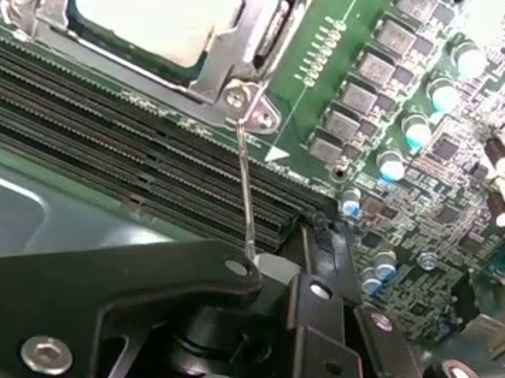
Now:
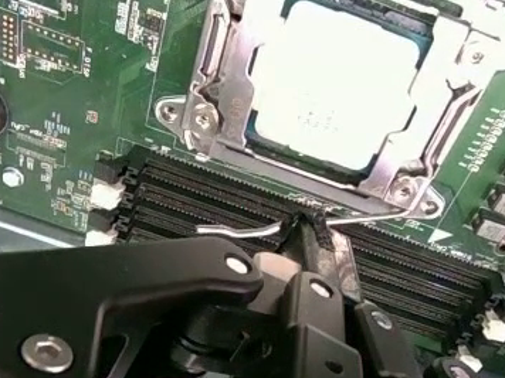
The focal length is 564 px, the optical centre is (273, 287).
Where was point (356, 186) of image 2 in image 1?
[187, 87]
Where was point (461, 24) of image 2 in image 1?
out of view
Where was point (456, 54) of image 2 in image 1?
out of view
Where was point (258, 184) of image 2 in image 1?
[88, 77]
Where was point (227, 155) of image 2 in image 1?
[52, 37]
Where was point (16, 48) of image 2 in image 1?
out of view
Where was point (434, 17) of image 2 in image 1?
out of view
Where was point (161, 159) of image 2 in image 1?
out of view
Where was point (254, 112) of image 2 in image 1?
out of view
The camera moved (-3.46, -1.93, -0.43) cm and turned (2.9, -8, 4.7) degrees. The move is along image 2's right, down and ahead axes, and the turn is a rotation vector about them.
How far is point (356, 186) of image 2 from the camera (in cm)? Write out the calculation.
Same point in image 1: (187, 87)
Lens distortion: small
Without the rotation = (187, 87) rotated by (-2.9, 8, -4.7) degrees = (253, 125)
Shift in x = 253 - 356 = -103 px
Pixels from centre = 253 - 273 = -20 px
Depth = (focal length × move right - pixels from centre × move ahead) / shift = (564 × (-3.46) - (-20) × (-0.43)) / (-103) = (-1951.44 - 8.6) / (-103) = -1960.04 / (-103) = 19.0 cm
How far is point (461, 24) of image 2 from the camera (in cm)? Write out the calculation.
Same point in image 1: out of view, so can't triangulate
Depth by eye ≈ 15.5 cm
